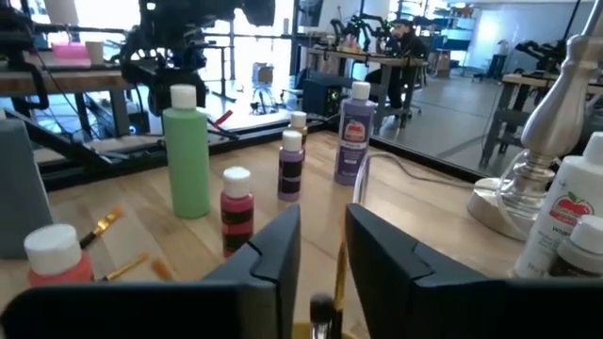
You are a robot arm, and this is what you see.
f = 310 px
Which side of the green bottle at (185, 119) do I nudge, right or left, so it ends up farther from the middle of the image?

right

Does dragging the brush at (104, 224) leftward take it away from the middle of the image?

yes

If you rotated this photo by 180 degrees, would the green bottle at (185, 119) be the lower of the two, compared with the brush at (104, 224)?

yes

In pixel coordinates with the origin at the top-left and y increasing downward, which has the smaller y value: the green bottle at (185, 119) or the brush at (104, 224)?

the green bottle

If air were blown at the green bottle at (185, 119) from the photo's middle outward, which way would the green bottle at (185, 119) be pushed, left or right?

left

